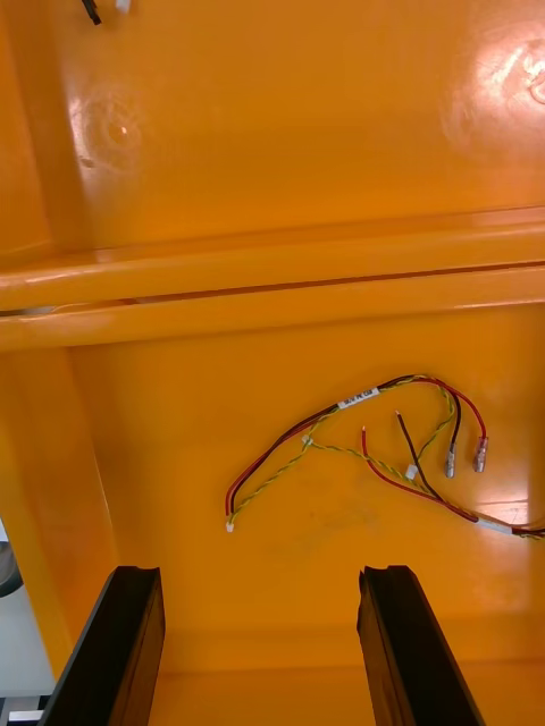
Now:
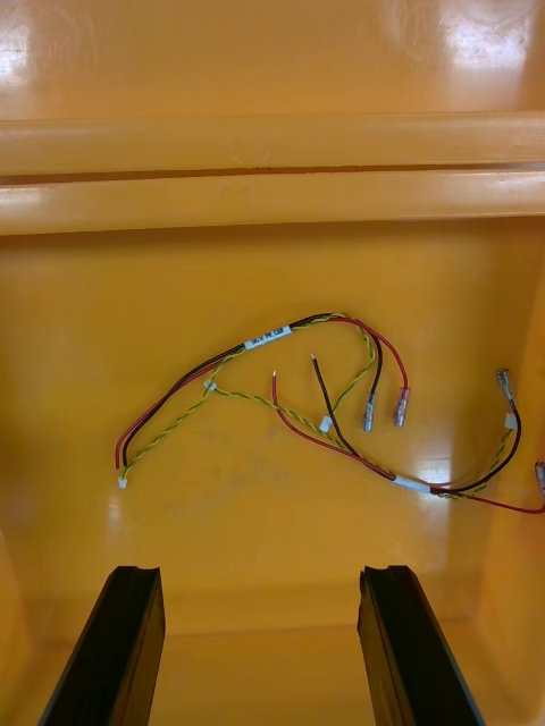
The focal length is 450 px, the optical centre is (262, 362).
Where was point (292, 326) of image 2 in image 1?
[380, 387]
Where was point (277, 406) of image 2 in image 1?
[367, 457]
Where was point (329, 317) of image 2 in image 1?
[412, 378]
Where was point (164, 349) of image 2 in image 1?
[268, 411]
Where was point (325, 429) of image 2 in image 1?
[411, 476]
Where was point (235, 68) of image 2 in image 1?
[329, 182]
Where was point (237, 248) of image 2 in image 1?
[332, 324]
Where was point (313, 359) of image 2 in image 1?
[398, 414]
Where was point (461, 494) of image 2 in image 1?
[541, 534]
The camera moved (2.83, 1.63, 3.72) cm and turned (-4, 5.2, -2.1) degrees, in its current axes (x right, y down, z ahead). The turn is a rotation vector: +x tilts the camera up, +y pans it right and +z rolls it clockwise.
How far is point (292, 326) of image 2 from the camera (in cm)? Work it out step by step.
Same point in image 1: (380, 387)
Lens distortion: small
Corrected for the turn = (380, 387) rotated by (4, -5.2, 2.1) degrees = (337, 359)
Disparity in x = 337 - 292 = 45 px
Pixels from centre = 337 - 262 = 75 px
Depth = (focal length * move right - pixels from centre * move ahead) / disparity = (450 * 2.83 - 75 * 3.72) / 45 = (1273.5 - 279) / 45 = 994.5 / 45 = 22.1 cm
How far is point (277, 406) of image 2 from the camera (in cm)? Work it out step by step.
Same point in image 1: (367, 457)
Lens distortion: small
Corrected for the turn = (367, 457) rotated by (4, -5.2, 2.1) degrees = (321, 426)
Disparity in x = 321 - 277 = 44 px
Pixels from centre = 321 - 262 = 59 px
Depth = (focal length * move right - pixels from centre * move ahead) / disparity = (450 * 2.83 - 59 * 3.72) / 44 = (1273.5 - 219.48) / 44 = 1054.02 / 44 = 24.0 cm
